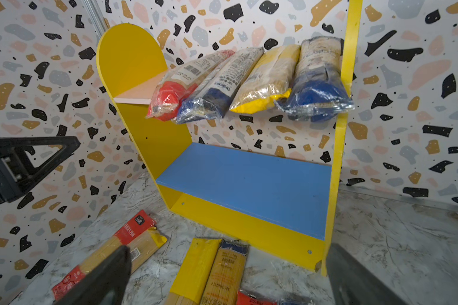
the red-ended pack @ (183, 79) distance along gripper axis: 28.8 cm
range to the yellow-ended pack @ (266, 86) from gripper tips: 20.0 cm
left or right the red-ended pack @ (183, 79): left
